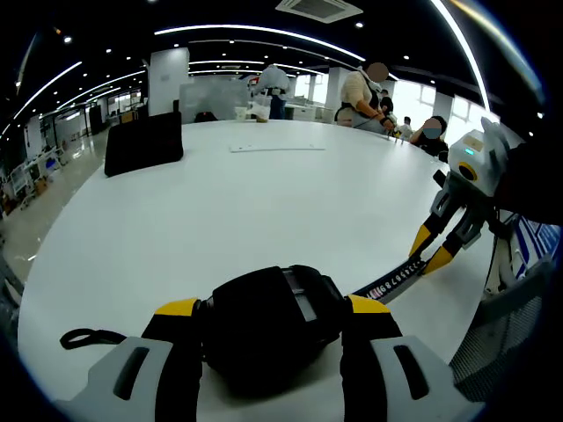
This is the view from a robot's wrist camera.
Does the camera see the spot at pixel 145,94 at a greater distance than the spot at pixel 315,253? Reply YES or NO.
YES.

how far away is the spot at pixel 383,256 from the camera in this shot
Use a full sentence.
In camera coordinates, the spot at pixel 383,256 has a depth of 21.8 cm.

What distance is there between the spot at pixel 383,256 and the spot at pixel 359,72? Use a full sentence.
A string stretched from the spot at pixel 383,256 to the spot at pixel 359,72 would measure 160.7 cm.

Camera-wise, the spot at pixel 359,72 or the spot at pixel 145,90, which is closer? Use a full sentence.
Between the spot at pixel 359,72 and the spot at pixel 145,90, the one that comes first in depth is the spot at pixel 359,72.

Determine the distance from the spot at pixel 145,94 to the spot at pixel 413,263. Use a full sentence.
The real-world distance between the spot at pixel 145,94 and the spot at pixel 413,263 is approximately 545.0 cm.

Please report the distance between the lens and the spot at pixel 413,263. Use a full sentence.
The estimated depth of the spot at pixel 413,263 from the camera is 18.7 cm.

